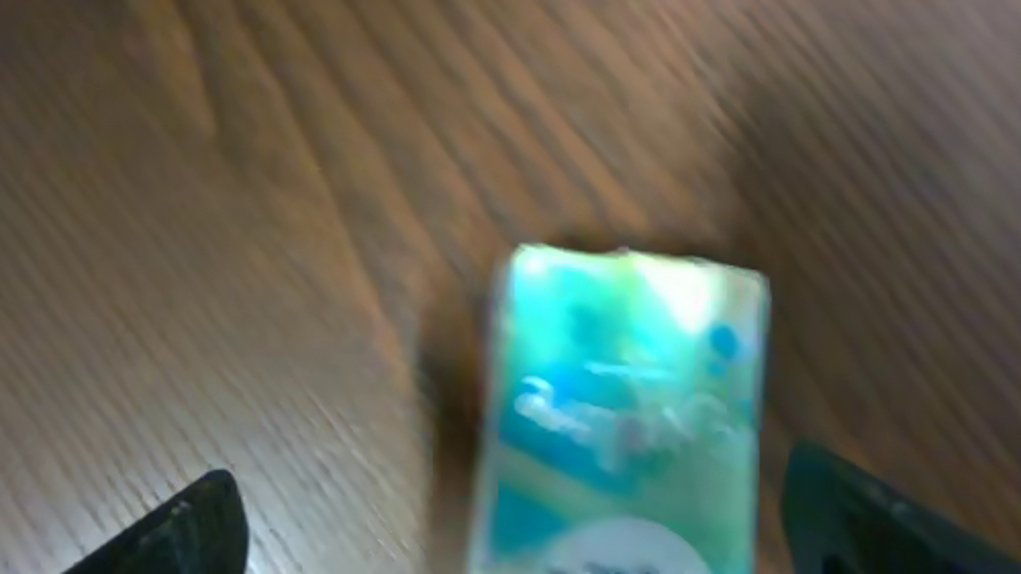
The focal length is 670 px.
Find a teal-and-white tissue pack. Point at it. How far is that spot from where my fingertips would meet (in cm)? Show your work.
Where the fingertips would meet: at (490, 516), depth ≈ 9.5 cm
Teal-and-white tissue pack: at (613, 530), depth ≈ 12.0 cm
Ahead = object depth - fingertip depth = 12.0 - 9.5 = 2.5 cm
Right of the fingertips ≈ 2.2 cm
Down from the fingertips ≈ 1.2 cm
Straight-line distance = sqrt(ahead^2 + right^2 + down^2) = sqrt(2.5^2 + 2.2^2 + 1.2^2) = 3.5 cm
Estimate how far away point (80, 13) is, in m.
0.16
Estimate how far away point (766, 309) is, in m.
0.16
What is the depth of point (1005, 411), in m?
0.16
